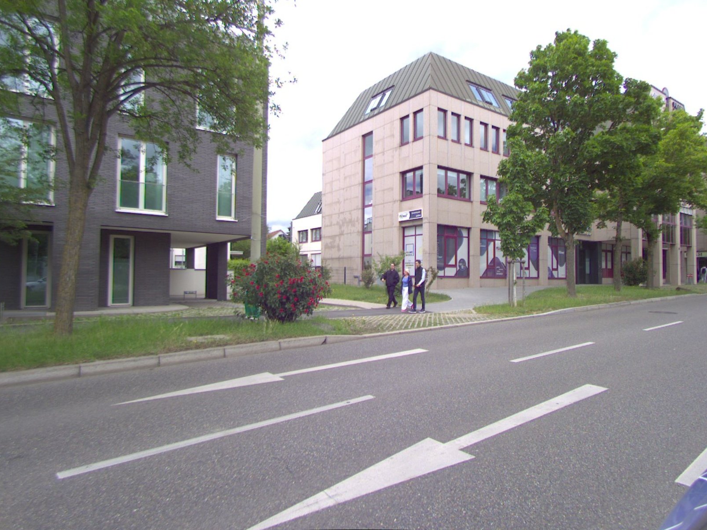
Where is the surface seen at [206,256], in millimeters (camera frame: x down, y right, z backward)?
(-426, -8039, -24139)

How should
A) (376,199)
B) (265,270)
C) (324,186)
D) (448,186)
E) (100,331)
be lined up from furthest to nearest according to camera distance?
(324,186) → (448,186) → (376,199) → (265,270) → (100,331)

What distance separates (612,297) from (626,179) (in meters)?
5.47

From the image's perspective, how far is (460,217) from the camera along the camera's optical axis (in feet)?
85.8

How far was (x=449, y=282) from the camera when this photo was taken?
25857mm

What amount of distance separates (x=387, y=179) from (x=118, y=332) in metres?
22.0

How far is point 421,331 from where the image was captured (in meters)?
9.73

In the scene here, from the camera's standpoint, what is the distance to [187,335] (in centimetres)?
772

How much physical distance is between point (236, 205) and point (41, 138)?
947cm

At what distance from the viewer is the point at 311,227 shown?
195 feet

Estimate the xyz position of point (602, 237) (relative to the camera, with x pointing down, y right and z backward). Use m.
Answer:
(-2.11, 20.03, -34.83)

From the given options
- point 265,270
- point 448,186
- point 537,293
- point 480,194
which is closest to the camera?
point 265,270

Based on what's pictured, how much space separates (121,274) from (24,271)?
301 centimetres

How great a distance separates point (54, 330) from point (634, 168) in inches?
847

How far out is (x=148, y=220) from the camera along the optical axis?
53.6 ft

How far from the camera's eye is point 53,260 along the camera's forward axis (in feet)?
48.2

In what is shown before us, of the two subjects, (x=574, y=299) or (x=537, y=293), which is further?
(x=537, y=293)

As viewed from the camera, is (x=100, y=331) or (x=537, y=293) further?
(x=537, y=293)

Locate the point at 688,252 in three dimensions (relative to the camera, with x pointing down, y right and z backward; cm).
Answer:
(-123, 3532, -4565)

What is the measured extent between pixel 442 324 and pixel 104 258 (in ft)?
43.5

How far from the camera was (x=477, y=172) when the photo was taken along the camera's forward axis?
1055 inches

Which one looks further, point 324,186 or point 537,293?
point 324,186

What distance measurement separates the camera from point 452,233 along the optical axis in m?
26.0
